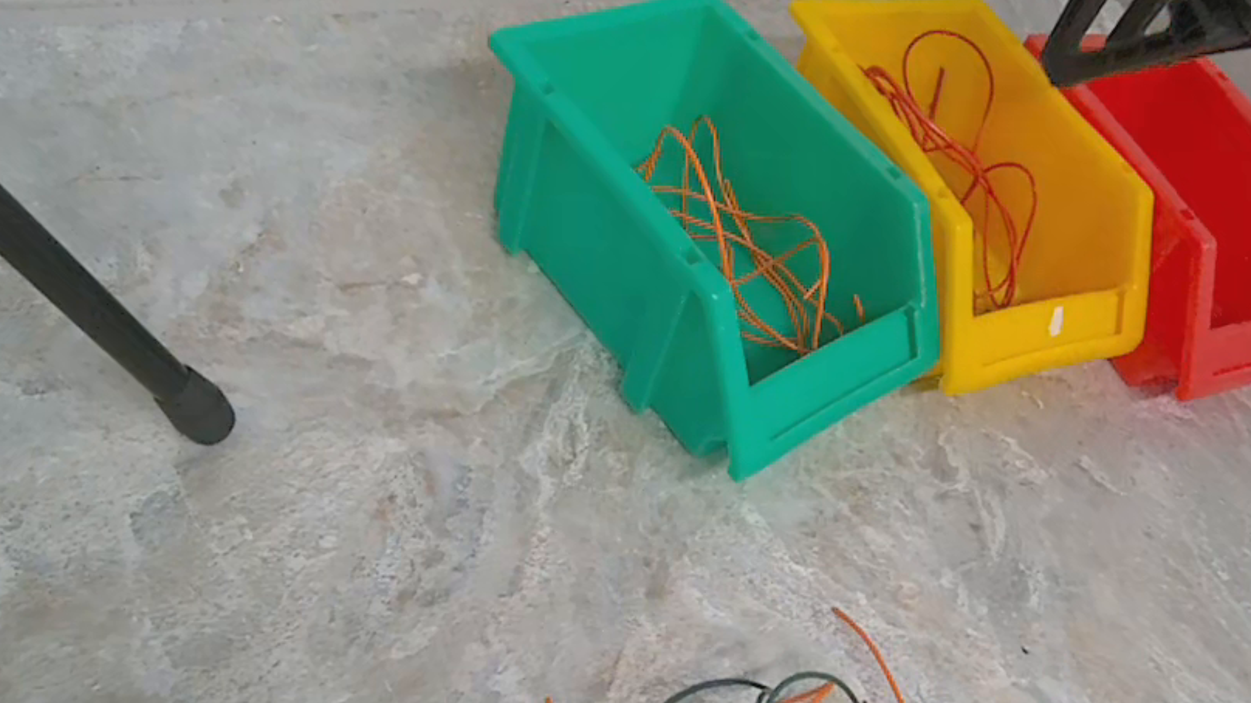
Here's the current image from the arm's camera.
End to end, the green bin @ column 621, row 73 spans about 18cm.
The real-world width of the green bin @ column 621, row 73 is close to 13cm.
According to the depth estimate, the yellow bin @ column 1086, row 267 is 48cm from the camera.
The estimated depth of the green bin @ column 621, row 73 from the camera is 44cm.
